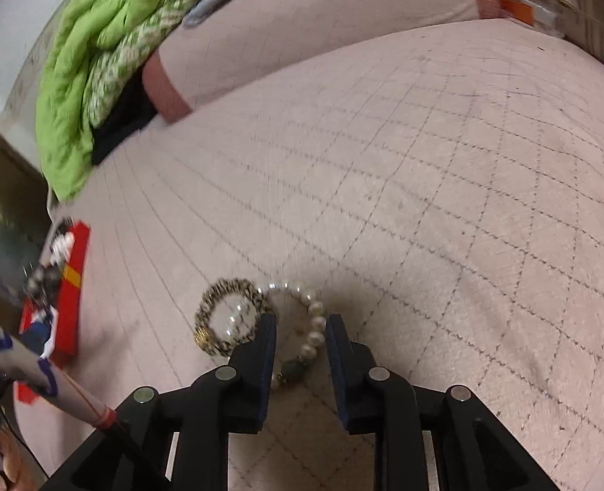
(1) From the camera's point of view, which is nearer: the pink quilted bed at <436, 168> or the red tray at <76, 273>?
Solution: the pink quilted bed
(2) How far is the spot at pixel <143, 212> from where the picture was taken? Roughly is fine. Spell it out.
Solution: thirty-one centimetres
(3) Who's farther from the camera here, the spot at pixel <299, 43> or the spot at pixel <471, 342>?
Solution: the spot at pixel <299, 43>
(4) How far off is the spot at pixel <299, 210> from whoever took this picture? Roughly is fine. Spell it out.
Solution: twenty centimetres
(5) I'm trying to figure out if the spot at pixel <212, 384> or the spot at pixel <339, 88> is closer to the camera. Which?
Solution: the spot at pixel <212, 384>
